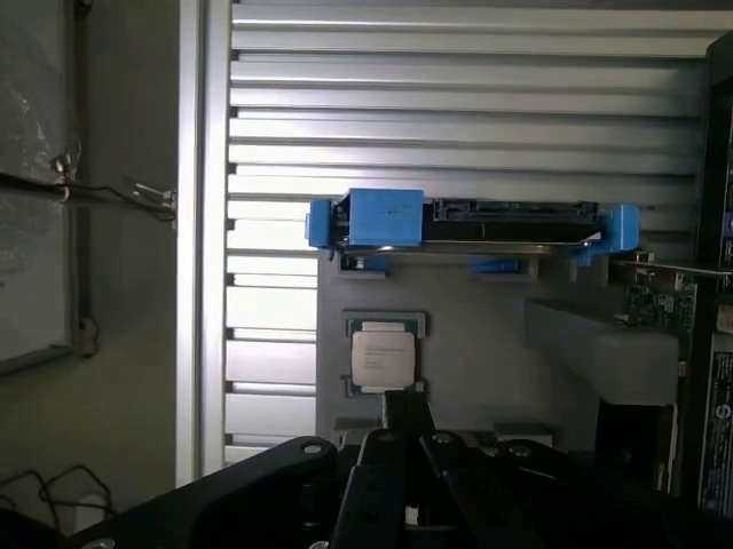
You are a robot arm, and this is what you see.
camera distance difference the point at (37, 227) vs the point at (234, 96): 0.713 meters
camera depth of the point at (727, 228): 0.286 meters
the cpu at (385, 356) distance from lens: 0.301 meters
